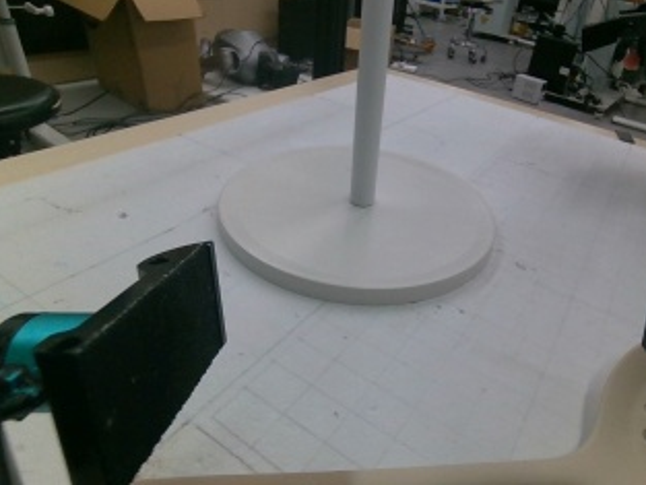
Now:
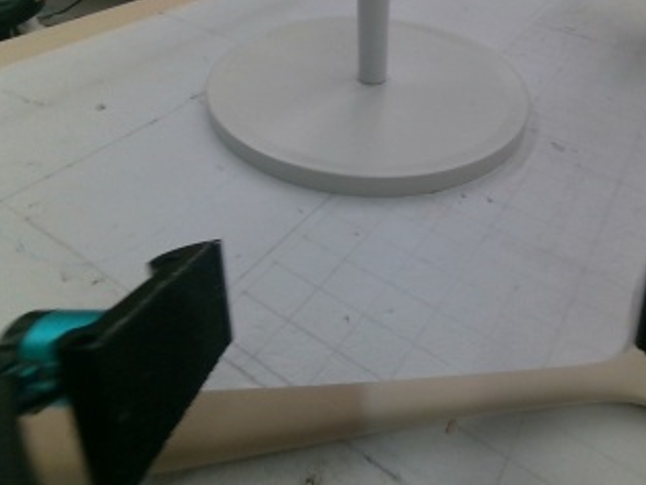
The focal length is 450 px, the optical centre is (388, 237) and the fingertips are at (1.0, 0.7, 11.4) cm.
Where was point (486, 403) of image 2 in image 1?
out of view
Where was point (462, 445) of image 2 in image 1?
out of view
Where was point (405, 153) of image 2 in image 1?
[389, 268]
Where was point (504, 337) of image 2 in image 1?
[473, 434]
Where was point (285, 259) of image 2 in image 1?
[283, 358]
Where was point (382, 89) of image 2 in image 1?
[371, 211]
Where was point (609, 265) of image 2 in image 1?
[564, 371]
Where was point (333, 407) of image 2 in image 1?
out of view
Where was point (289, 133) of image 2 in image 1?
[290, 246]
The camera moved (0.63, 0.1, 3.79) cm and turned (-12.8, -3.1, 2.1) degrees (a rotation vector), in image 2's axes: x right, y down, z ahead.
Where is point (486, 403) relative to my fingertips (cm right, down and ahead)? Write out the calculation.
Same point in image 1: out of view, so can't triangulate
Estimated depth ≈ 15.9 cm
Right of the camera = (x - centre x) × depth / focal length = (486 - 388) × 15.9 / 450 = 3.5 cm
Down from the camera = (y - centre y) × depth / focal length = (403 - 237) × 15.9 / 450 = 5.9 cm
From the fingertips = (right, down, depth) - fingertips = (3.5, 5.9, 15.9) - (1.0, 0.7, 11.4) = (2.5, 5.2, 4.5) cm
Would closing now pinch that exact spot? no
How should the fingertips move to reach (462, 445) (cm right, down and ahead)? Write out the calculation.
Same point in image 1: out of view, so can't triangulate
Estimated depth ≈ 15.5 cm
Right of the camera = (x - centre x) × depth / focal length = (462 - 388) × 15.5 / 450 = 2.5 cm
Down from the camera = (y - centre y) × depth / focal length = (445 - 237) × 15.5 / 450 = 7.2 cm
From the fingertips = (right, down, depth) - fingertips = (2.5, 7.2, 15.5) - (1.0, 0.7, 11.4) = (1.5, 6.5, 4.1) cm
Would closing now pinch that exact spot? no
